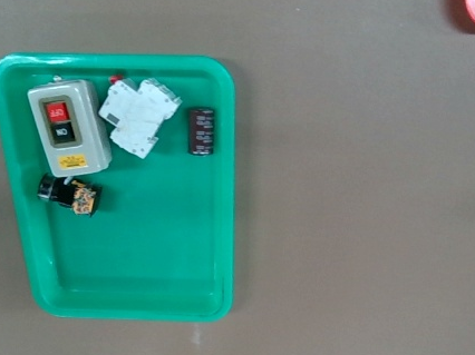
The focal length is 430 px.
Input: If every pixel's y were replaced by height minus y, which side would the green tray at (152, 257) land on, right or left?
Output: Left.
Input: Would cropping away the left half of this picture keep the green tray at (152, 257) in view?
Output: No.
